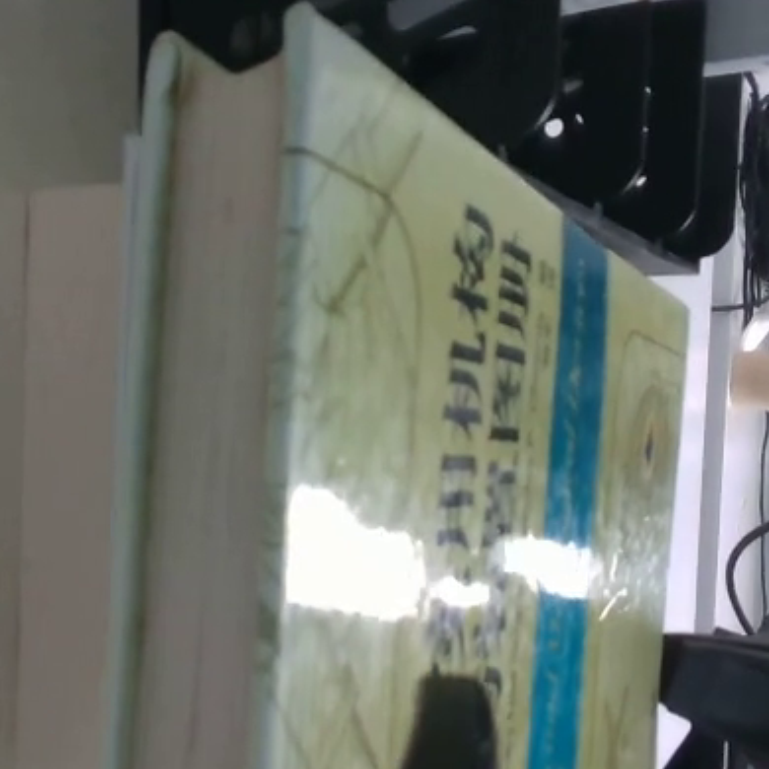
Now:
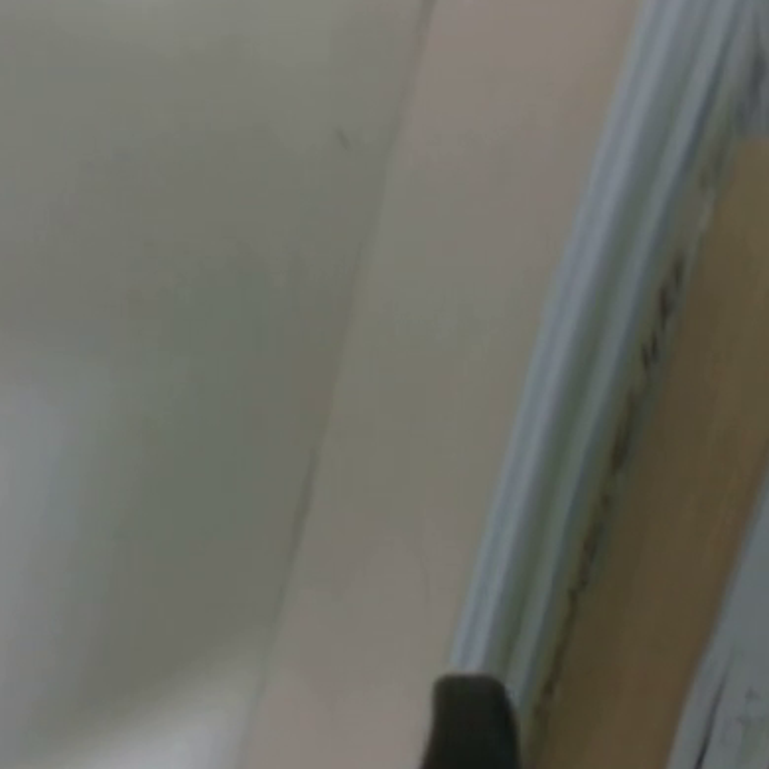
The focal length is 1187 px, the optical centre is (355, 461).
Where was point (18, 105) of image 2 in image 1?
out of view
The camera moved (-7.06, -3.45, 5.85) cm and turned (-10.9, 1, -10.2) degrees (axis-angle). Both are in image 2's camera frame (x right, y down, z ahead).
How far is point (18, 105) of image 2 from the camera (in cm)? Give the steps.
Match in image 1: out of view, so can't triangulate
Depth by eye ≈ 11.1 cm
